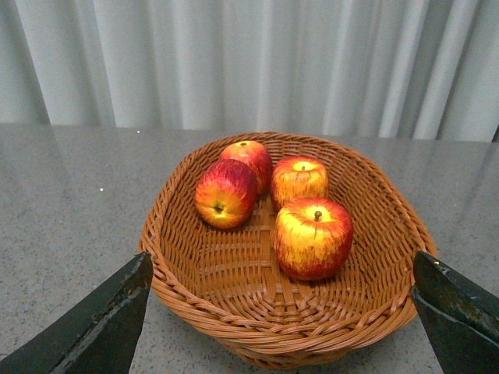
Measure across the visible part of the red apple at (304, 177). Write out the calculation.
True span ≈ 6.4 cm
Endpoints: (270, 187), (326, 171)
Apparent span = √((326 - 270)² + (187 - 171)²) = 58 px
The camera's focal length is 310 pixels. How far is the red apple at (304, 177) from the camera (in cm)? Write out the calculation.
Distance = focal length · true span / apparent span = 310 · 6.4 / 58 = 34.2 cm
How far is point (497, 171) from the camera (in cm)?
52.3
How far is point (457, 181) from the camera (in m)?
0.488
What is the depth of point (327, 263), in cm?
25.4
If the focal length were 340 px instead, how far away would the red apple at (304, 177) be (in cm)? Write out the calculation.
Distance = focal length · true span / apparent span = 340 · 6.4 / 58 = 37.5 cm
